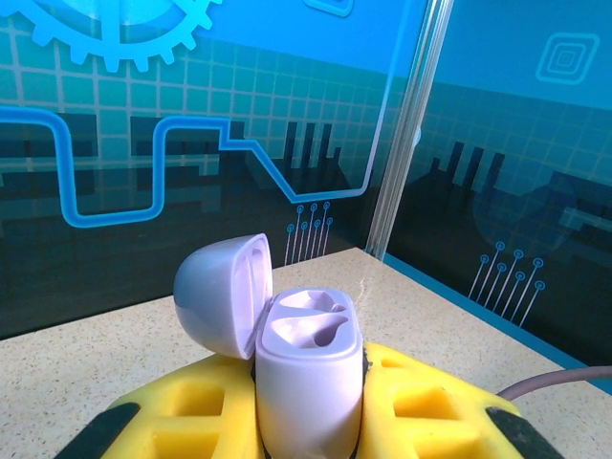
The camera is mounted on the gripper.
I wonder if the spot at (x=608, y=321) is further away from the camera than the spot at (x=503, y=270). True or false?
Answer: False.
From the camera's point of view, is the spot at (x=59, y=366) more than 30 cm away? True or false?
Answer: True.
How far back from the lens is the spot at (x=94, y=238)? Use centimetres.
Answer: 51.2
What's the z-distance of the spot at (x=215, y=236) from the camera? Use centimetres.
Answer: 64.4
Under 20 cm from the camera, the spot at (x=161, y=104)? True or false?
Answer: False.
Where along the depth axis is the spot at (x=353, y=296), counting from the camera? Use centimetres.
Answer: 71.5
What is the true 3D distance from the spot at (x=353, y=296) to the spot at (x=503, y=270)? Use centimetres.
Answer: 30.7
